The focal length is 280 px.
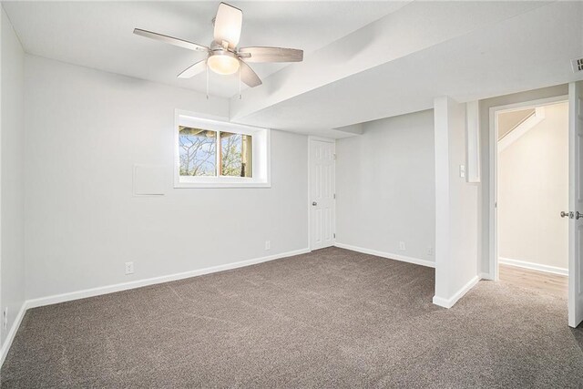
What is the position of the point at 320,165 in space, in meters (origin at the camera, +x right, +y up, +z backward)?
(0.53, 0.54, -5.18)

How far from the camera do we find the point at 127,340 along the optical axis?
212cm

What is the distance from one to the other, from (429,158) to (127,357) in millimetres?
4158

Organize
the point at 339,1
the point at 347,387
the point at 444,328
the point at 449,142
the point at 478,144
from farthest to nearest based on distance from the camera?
the point at 478,144
the point at 449,142
the point at 444,328
the point at 339,1
the point at 347,387

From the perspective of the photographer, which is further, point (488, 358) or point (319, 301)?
point (319, 301)

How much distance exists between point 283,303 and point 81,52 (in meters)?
3.06

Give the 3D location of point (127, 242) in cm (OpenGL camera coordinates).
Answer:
(-185, -55, -317)

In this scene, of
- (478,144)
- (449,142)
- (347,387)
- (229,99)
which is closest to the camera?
(347,387)

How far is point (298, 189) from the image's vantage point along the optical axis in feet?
15.9

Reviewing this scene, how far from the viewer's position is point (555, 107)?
3695mm

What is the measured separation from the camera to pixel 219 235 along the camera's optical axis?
3883 millimetres

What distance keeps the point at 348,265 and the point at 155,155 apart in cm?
301

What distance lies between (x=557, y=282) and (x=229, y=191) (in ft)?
14.0

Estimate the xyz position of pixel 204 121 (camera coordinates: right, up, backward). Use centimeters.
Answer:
(-119, 100, -382)

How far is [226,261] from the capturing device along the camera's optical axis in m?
3.96

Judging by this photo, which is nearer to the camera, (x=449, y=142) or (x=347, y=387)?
(x=347, y=387)

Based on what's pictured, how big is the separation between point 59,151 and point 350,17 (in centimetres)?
297

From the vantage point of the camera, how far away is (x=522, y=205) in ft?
13.2

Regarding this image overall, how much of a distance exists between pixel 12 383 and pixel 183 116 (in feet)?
9.56

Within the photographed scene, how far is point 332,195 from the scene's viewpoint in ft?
17.7

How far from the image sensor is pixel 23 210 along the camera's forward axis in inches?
101

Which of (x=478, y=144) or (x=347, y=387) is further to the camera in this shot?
(x=478, y=144)

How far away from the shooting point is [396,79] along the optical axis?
2.34m
